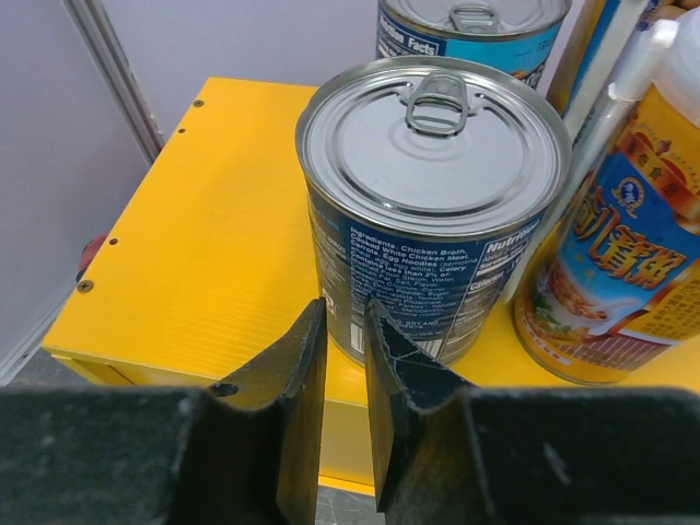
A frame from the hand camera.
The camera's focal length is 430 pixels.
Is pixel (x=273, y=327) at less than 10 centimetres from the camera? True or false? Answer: False
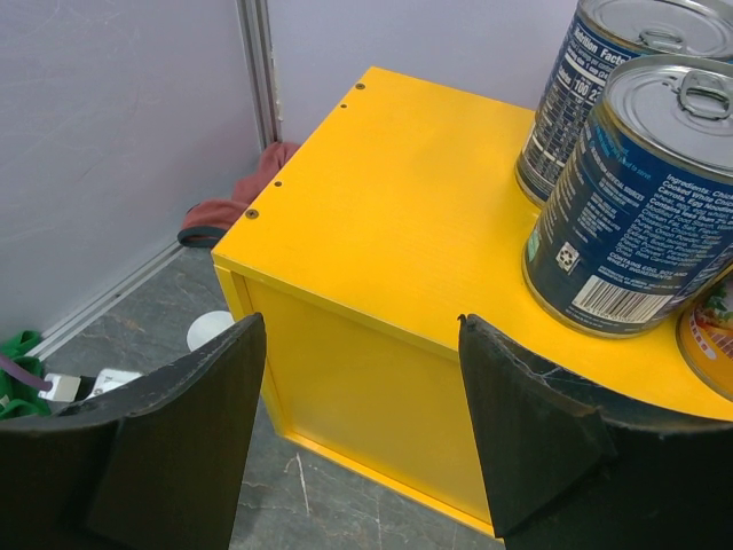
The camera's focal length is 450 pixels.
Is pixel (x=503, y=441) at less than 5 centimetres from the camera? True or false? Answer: False
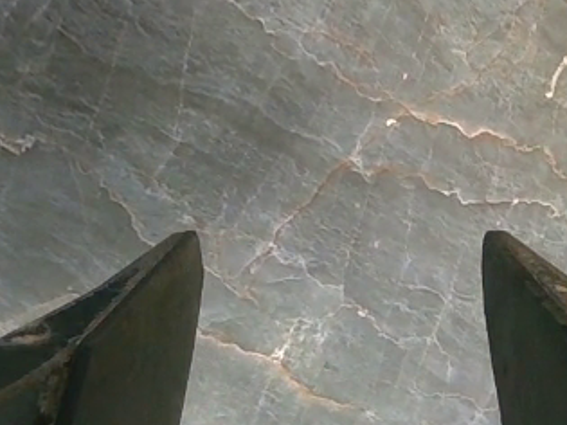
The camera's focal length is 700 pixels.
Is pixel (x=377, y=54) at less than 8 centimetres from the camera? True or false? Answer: False
